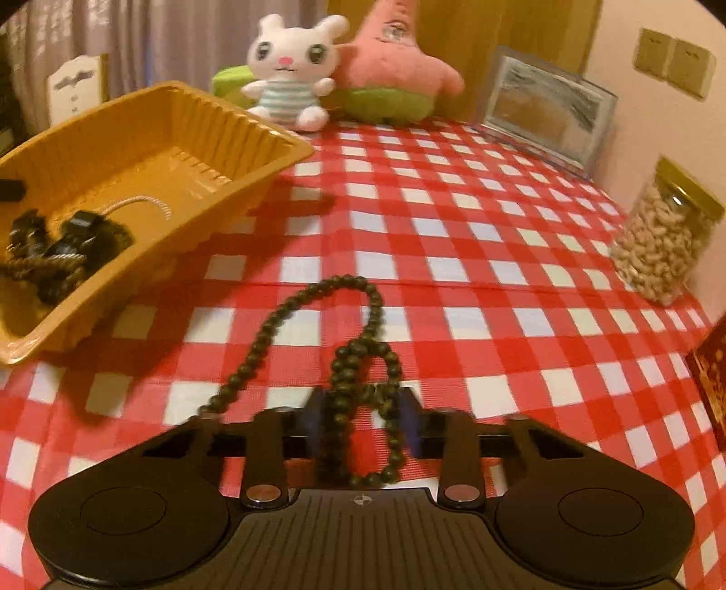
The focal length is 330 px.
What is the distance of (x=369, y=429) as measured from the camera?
161 millimetres

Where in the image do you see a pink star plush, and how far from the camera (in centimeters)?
(395, 68), 38.8 centimeters

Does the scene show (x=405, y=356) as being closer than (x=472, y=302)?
Yes

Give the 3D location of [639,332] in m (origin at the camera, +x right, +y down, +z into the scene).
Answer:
(0.250, 0.017, 0.231)

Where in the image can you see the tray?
[150,136]

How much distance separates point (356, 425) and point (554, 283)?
210mm

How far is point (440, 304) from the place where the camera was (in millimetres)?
225

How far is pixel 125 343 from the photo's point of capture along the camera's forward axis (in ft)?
0.568

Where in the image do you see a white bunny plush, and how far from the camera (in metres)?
(291, 73), 0.352 metres

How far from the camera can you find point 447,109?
0.537 meters

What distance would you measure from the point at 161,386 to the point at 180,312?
5.6 centimetres

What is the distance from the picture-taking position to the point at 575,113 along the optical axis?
0.404m

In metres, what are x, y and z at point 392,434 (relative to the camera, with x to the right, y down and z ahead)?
(0.014, 0.059, 0.159)

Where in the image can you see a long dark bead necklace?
(348, 361)

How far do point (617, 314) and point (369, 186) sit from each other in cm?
27.0

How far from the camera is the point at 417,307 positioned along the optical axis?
22.1cm

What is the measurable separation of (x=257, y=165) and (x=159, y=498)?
286mm

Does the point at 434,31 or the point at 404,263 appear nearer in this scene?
the point at 404,263

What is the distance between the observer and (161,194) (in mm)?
260

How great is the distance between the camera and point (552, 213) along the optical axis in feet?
1.147

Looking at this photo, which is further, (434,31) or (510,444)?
(434,31)
